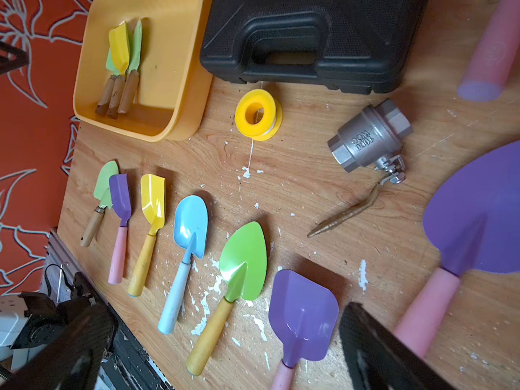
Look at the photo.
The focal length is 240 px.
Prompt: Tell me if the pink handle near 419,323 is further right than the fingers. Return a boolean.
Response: true

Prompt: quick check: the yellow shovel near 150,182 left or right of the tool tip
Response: left

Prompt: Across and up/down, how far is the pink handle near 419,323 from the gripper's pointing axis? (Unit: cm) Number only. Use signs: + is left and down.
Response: -16.1, 10.3

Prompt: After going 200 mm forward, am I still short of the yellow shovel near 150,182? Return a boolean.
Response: true

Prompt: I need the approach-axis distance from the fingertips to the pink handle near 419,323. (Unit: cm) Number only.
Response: 7.0

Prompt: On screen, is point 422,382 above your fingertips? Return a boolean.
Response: false

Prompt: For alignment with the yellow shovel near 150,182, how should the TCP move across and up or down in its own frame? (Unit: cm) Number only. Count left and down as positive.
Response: 13.6, 11.5

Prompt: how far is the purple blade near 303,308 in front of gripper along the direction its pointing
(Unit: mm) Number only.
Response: 124

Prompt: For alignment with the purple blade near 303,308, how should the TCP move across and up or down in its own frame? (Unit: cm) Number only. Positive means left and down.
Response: -8.8, 15.8

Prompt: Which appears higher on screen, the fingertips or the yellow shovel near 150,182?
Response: the yellow shovel near 150,182

